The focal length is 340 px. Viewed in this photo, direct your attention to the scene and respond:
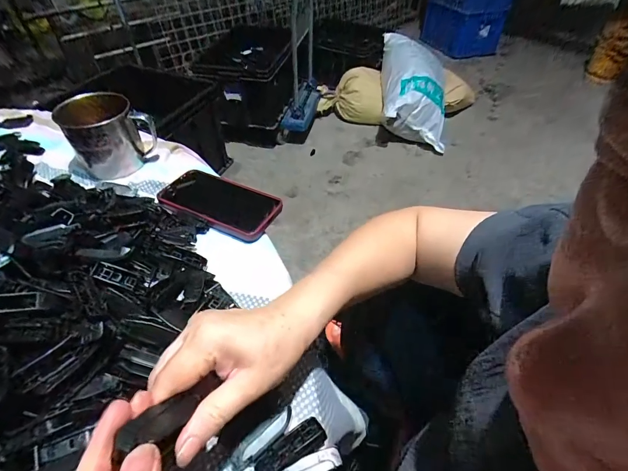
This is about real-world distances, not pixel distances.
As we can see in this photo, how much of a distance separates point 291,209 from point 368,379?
3.850ft

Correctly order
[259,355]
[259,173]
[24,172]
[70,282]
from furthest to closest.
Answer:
[259,173] → [24,172] → [70,282] → [259,355]

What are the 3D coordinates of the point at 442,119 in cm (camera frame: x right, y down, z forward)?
(76.0, -68.6, 201.5)

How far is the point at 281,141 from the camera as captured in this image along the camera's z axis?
6.812 ft

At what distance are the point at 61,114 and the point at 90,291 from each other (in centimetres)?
27.7

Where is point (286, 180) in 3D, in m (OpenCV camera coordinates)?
(-0.167, -0.329, 2.025)

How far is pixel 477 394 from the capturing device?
0.28 meters

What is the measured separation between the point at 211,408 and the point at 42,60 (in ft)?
9.33

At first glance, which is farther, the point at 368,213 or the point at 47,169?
the point at 368,213

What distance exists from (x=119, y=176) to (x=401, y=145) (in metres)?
1.67

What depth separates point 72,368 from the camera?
0.25 metres

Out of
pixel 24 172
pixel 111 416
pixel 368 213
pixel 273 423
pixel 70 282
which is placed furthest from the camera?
pixel 368 213

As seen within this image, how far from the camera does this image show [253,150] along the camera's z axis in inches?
80.13

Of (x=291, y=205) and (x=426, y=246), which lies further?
(x=291, y=205)

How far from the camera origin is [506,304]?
10.87 inches

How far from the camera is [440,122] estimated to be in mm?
2009

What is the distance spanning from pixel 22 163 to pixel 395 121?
1.76m

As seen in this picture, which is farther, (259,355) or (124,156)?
(124,156)

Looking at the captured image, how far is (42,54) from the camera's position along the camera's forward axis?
2137 millimetres

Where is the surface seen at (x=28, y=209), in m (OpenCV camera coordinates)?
(-0.326, -0.030, 0.386)

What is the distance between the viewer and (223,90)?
174.0 cm

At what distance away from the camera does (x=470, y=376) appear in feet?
0.96

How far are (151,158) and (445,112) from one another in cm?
193.8
